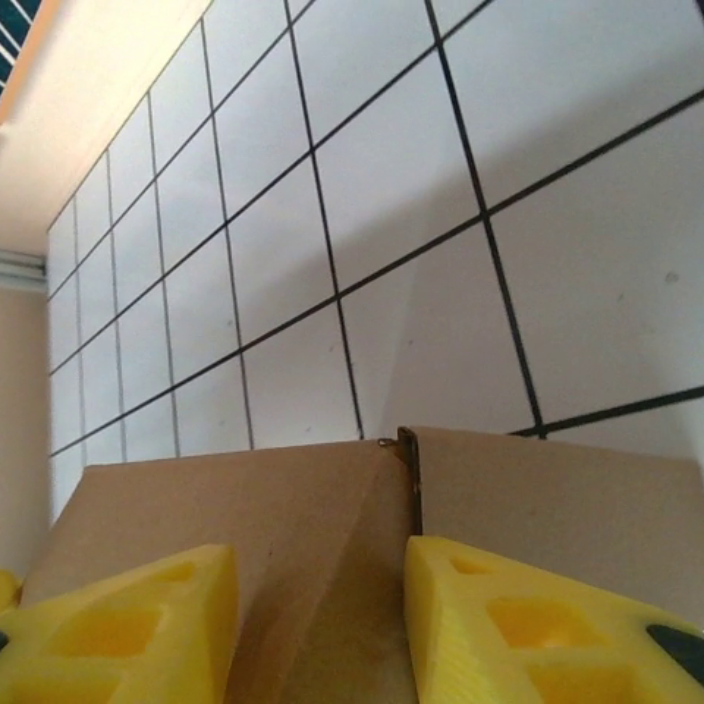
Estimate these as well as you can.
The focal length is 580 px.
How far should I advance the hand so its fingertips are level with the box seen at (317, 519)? 0.9cm
